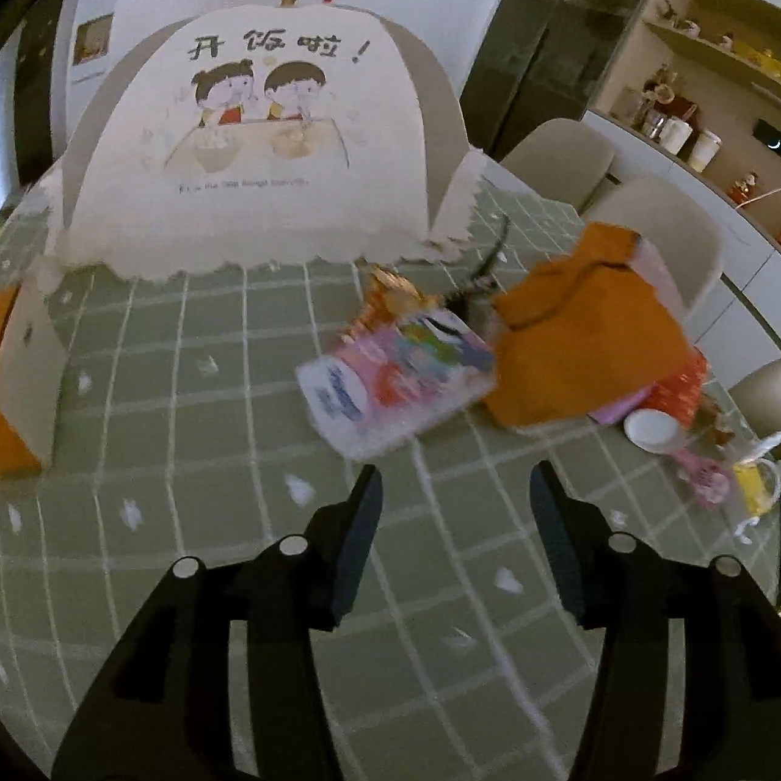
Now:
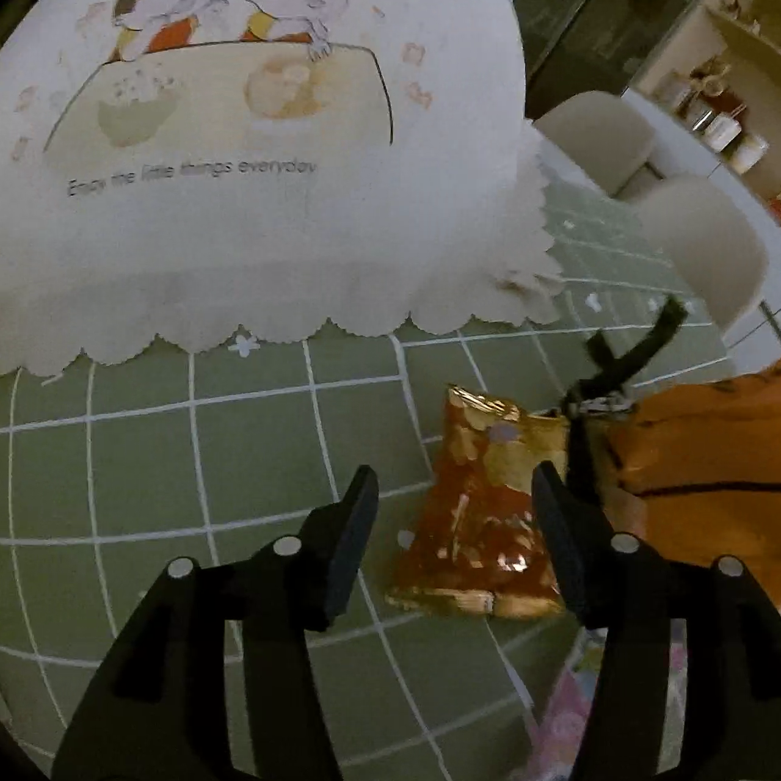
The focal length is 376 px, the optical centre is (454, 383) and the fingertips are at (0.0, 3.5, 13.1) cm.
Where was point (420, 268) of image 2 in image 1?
[369, 232]
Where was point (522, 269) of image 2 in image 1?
[439, 234]
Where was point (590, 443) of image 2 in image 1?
[469, 312]
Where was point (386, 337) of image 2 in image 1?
[348, 264]
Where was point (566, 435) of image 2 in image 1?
[441, 299]
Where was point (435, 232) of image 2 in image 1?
[376, 212]
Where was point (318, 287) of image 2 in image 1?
[311, 239]
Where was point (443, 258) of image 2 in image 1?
[383, 226]
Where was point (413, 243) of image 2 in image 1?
[363, 218]
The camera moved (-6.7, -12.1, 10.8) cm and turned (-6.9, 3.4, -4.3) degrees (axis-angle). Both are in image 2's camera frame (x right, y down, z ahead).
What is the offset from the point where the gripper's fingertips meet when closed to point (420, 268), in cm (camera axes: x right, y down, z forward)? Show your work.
Match in image 1: (369, 232)
Lens distortion: too large to triangulate
Estimated depth ≈ 18.4 cm
Right of the camera ≈ -1.7 cm
Down from the camera ≈ -5.8 cm
From the fingertips = (right, down, depth) - fingertips = (-1.7, -5.8, 18.4) - (0.0, 3.5, 13.1) = (-1.7, -9.3, 5.3) cm
Would closing now pinch that exact spot? no
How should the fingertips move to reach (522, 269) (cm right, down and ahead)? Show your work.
Match in image 1: (439, 234)
Lens distortion: small
Without the rotation = (439, 234) rotated by (6.9, -3.4, 4.3) degrees = (429, 176)
Disparity in x = 429 - 522 = -93 px
Pixels from centre = 429 - 454 = -25 px
Depth = (focal length · move right - pixels from centre · move ahead) / disparity = (376 · (-6.7) - (-25) · 10.8) / (-93) = (-2519.2 - (-270)) / (-93) = -2249.2 / (-93) = 24.2 cm
Right of the camera ≈ 4.6 cm
Down from the camera ≈ -7.7 cm
From the fingertips = (right, down, depth) - fingertips = (4.6, -7.7, 24.2) - (0.0, 3.5, 13.1) = (4.6, -11.2, 11.1) cm
Would closing now pinch that exact spot? no
